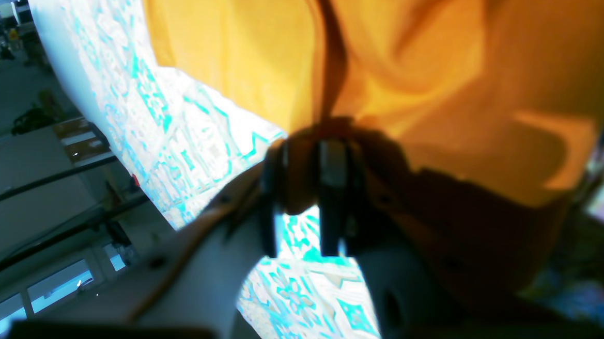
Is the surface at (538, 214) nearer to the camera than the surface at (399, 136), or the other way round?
The surface at (538, 214)
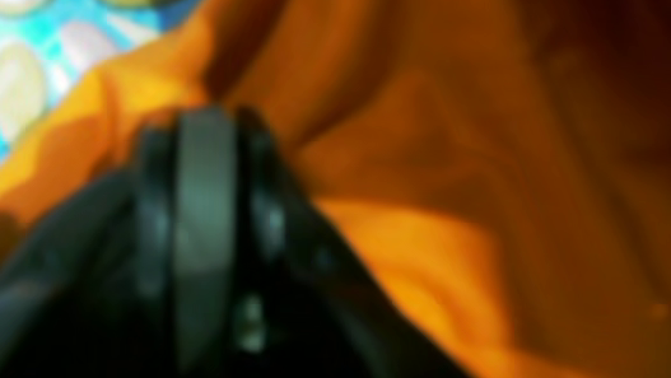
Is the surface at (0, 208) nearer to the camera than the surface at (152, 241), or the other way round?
The surface at (152, 241)
